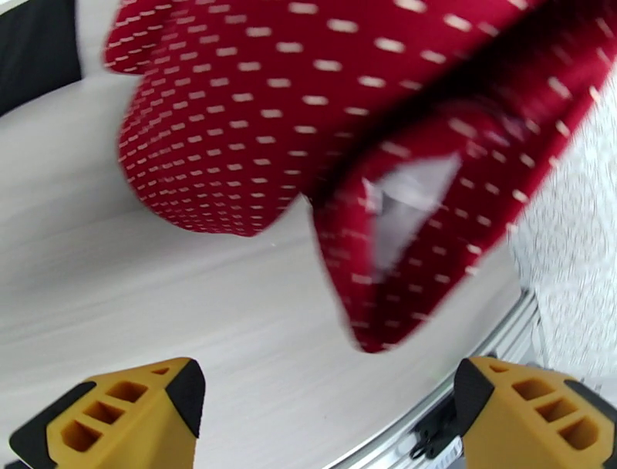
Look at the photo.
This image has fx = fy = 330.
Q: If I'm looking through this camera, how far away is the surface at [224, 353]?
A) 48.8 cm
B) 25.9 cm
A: B
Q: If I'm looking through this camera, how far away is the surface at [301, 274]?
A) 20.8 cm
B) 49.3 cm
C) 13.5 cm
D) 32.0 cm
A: D
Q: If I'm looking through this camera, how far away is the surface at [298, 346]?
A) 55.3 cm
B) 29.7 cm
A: B
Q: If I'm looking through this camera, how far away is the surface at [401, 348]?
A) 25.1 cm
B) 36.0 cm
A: B
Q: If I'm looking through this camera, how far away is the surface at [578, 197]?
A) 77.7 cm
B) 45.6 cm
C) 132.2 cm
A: B
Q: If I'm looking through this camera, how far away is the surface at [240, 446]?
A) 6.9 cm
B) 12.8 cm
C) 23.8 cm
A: C
